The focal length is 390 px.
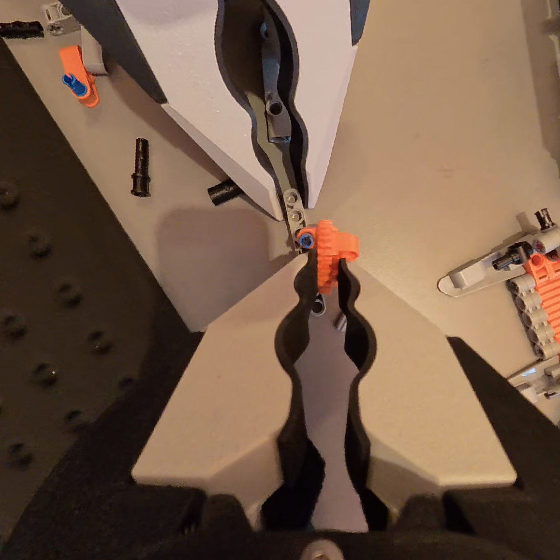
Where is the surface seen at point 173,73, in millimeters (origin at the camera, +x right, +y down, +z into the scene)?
(-29, -59, 119)

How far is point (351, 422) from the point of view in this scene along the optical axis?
7.2cm

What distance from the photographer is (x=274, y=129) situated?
0.567 feet

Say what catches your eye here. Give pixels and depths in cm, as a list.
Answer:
- blue pin (304, 238): 15.1 cm
- grey beam (295, 211): 16.8 cm

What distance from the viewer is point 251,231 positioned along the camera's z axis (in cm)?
17.7

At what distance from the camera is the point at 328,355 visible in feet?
0.569

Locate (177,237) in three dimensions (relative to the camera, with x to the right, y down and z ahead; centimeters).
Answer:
(-4.3, -1.8, 17.9)

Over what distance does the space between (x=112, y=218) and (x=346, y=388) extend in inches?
4.92

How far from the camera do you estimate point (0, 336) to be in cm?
16.2

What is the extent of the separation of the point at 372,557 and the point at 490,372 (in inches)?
1.90

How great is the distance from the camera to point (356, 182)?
6.87 inches

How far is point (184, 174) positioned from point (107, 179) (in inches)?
1.30

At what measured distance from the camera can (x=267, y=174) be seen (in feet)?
0.482

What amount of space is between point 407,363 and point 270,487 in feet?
0.124

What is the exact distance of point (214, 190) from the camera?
172 mm
